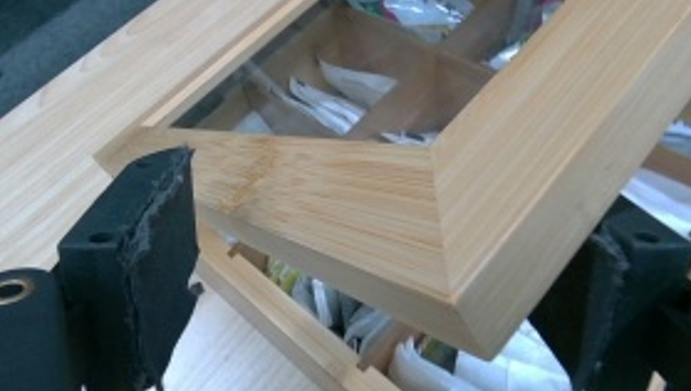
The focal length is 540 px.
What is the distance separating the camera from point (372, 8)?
0.30m

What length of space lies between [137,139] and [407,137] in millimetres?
127

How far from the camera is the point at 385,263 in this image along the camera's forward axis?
3.24 inches

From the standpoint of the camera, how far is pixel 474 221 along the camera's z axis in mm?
78

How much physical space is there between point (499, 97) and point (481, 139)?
0.01 meters

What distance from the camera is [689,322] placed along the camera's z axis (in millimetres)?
72

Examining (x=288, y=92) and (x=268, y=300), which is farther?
(x=288, y=92)

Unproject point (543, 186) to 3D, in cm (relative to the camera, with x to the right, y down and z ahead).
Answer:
(2.7, -0.1, 7.5)

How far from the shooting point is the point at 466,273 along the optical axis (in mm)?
72

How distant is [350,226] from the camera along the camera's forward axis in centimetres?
9.3

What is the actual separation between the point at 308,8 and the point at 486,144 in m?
0.23

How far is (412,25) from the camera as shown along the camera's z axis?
30.1 centimetres

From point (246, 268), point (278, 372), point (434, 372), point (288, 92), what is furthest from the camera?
point (288, 92)

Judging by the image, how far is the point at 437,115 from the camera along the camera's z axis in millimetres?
286

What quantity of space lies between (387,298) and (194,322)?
221 mm

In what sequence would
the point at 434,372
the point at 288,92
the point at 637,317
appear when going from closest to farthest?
the point at 637,317 → the point at 434,372 → the point at 288,92

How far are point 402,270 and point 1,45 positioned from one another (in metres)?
1.87

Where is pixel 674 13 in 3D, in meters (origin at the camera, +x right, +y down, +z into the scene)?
(0.052, -0.029, 0.089)

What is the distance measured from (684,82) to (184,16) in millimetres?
408

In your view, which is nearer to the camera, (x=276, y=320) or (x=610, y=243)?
(x=610, y=243)

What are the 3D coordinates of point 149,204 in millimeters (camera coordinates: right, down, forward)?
(-32, 1, 86)

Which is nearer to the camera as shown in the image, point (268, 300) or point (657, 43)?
point (657, 43)

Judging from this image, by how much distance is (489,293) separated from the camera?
0.07 metres
